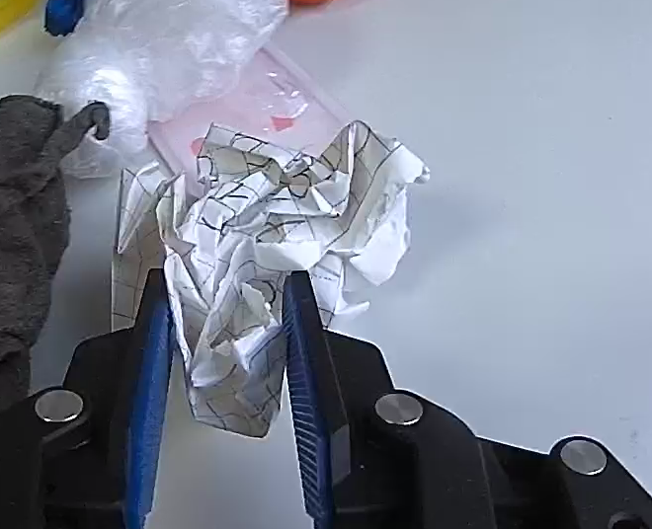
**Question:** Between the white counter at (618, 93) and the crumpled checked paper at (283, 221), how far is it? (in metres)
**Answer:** My estimate is 0.127 m.

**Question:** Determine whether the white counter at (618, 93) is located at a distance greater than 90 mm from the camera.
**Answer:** Yep.

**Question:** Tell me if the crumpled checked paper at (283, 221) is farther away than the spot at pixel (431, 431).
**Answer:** Yep.

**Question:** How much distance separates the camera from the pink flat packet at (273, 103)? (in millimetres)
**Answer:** Roughly 187 mm from the viewpoint.

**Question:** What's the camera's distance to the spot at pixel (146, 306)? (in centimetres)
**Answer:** Somewhere near 10.4 cm.

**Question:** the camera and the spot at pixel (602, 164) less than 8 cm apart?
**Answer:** Nope.

